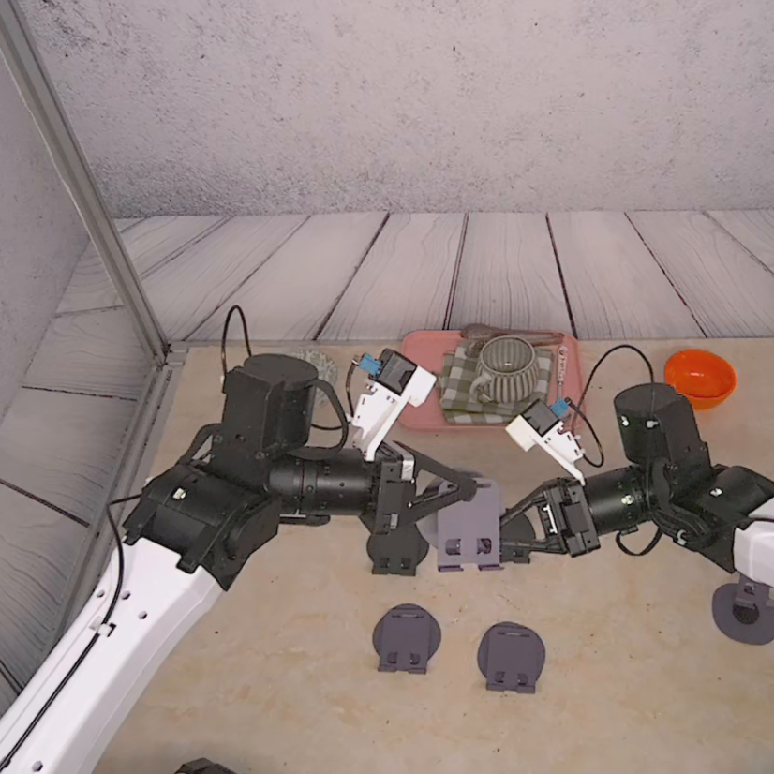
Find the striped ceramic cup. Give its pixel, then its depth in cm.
(509, 377), 108.1 cm
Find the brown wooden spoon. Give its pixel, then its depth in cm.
(479, 331), 124.0 cm
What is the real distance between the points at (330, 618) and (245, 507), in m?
0.47
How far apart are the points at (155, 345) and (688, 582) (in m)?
0.96
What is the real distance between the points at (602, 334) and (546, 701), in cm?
65.3
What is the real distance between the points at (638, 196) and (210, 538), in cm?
83.2
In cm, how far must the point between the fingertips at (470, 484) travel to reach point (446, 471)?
3.2
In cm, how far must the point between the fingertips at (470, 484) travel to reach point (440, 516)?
3.9
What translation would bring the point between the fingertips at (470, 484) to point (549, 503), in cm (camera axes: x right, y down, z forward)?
7.4, 2.1, 2.7
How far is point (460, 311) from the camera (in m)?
1.23
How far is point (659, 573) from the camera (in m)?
0.95
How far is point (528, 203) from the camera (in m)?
1.07
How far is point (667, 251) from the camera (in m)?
1.14
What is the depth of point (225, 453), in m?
0.52
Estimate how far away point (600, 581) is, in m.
0.95
